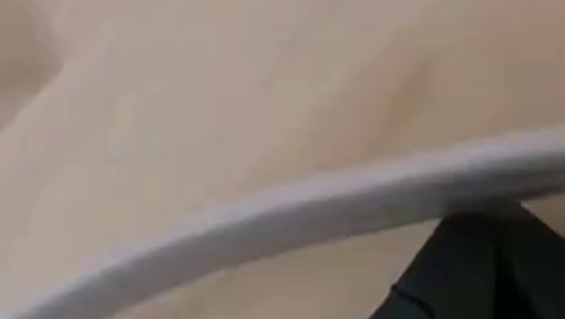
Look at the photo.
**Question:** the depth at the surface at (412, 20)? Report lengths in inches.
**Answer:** That's 4.5 in.

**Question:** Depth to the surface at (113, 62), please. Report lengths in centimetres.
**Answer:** I'd estimate 13.7 cm.

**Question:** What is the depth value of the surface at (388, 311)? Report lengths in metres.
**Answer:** I'd estimate 0.069 m.

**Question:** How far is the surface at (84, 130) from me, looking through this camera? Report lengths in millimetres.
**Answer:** About 138 mm.

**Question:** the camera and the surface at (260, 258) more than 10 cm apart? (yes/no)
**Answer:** yes

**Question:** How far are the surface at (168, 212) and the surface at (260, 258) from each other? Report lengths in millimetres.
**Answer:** Roughly 18 mm in a straight line.

